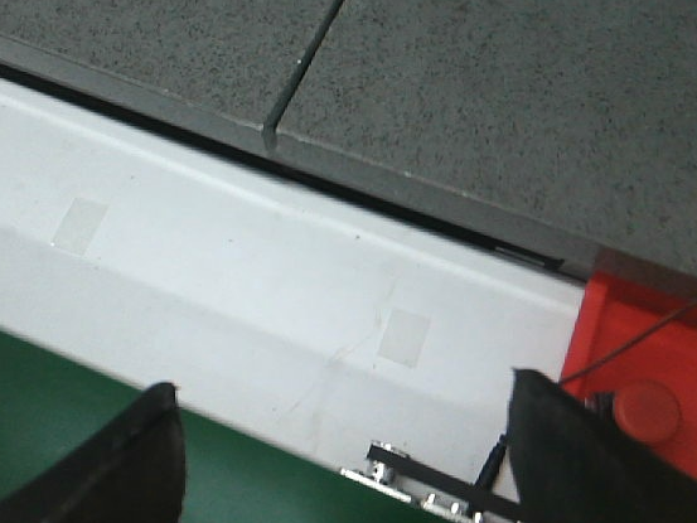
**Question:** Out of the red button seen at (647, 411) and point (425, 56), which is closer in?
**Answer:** red button seen at (647, 411)

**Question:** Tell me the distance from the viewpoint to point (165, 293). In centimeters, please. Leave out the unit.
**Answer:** 48.0

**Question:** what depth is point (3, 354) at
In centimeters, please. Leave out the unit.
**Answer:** 39.3

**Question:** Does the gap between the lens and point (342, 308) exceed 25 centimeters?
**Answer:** yes

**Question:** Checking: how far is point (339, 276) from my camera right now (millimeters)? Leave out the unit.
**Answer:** 484

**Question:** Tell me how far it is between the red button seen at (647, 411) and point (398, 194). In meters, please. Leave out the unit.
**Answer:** 0.204

